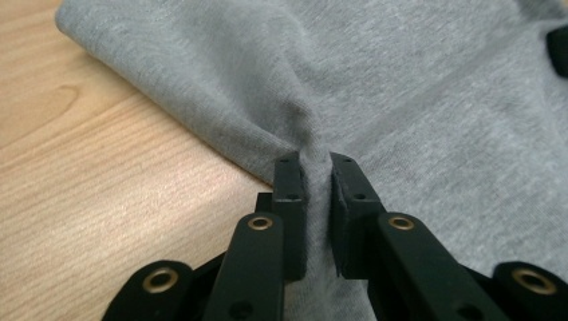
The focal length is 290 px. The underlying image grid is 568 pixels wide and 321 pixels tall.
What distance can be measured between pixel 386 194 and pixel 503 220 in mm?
40

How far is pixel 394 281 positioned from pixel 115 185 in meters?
0.099

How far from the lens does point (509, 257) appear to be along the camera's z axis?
0.090m

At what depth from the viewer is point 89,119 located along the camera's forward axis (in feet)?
0.380

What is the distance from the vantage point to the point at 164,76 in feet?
0.314

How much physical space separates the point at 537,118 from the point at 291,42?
0.106 metres

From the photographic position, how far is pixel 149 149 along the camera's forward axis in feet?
0.373

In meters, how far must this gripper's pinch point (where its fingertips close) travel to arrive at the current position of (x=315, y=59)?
0.046

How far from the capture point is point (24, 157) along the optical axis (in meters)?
0.107

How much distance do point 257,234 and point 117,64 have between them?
0.076 m

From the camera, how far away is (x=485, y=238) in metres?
0.092

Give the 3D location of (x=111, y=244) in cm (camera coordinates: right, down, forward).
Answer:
(-5.9, 2.9, 9.9)

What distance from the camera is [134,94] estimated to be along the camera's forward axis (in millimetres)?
123

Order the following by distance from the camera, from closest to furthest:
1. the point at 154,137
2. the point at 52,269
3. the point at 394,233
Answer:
the point at 394,233
the point at 52,269
the point at 154,137

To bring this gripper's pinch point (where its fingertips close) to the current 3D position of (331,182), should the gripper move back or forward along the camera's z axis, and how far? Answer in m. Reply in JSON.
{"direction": "back", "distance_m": 0.023}

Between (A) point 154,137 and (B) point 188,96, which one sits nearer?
(B) point 188,96

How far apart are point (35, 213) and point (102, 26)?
0.069 m

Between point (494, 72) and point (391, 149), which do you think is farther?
point (494, 72)

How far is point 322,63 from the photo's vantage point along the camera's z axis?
0.112 metres

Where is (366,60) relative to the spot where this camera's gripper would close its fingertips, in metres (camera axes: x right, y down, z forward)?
(0.024, -0.048, 0.007)

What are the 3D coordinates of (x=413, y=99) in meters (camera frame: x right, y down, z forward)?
(0.053, -0.024, 0.117)

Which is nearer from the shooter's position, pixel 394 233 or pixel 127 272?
pixel 394 233

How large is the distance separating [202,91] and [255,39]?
0.026 meters

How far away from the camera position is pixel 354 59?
0.118m

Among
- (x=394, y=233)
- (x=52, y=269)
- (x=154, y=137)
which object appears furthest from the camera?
(x=154, y=137)

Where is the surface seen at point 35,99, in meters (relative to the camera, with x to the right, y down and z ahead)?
(-0.100, -0.025, 0.117)

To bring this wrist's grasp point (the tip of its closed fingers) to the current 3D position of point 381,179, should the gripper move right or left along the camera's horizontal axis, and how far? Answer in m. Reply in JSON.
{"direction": "right", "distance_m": 0.022}
